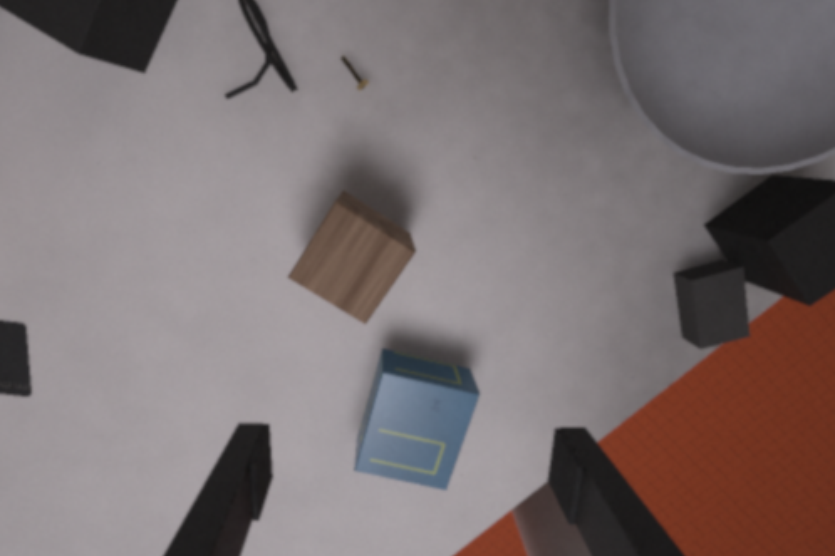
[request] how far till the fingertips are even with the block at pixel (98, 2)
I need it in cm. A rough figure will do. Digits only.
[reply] 10
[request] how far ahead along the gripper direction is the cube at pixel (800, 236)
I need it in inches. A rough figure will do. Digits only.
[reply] 4
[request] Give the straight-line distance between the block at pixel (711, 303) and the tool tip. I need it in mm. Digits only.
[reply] 234
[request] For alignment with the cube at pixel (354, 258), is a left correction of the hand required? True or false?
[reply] True.
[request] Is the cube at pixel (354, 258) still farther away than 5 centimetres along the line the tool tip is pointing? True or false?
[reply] True.
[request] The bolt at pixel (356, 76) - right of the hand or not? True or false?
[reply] False.
